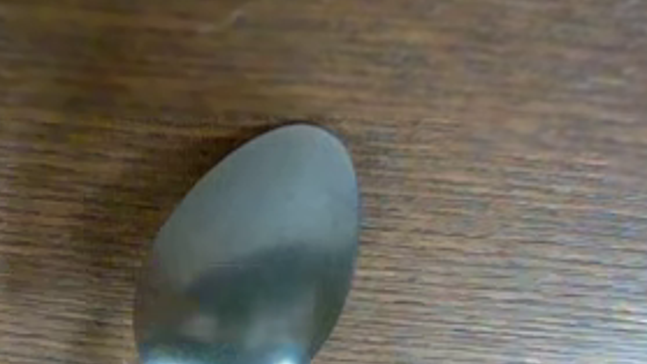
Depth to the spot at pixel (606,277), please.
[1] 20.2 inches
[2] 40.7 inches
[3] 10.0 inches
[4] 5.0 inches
[4] 5.0 inches

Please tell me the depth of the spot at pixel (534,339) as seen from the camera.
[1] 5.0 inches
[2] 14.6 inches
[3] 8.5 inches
[1] 5.0 inches

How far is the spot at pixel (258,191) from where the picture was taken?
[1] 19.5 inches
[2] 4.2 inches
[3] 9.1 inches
[2] 4.2 inches

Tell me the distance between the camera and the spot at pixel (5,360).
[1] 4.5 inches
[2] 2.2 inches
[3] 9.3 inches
[1] 4.5 inches

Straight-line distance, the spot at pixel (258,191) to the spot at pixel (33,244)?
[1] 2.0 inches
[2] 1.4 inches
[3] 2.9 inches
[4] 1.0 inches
[2] 1.4 inches

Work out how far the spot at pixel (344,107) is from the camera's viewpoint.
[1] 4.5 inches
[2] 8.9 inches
[1] 4.5 inches

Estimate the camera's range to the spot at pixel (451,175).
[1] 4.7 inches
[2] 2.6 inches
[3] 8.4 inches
[1] 4.7 inches

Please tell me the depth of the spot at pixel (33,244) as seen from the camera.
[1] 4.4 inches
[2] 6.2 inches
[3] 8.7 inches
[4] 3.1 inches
[1] 4.4 inches

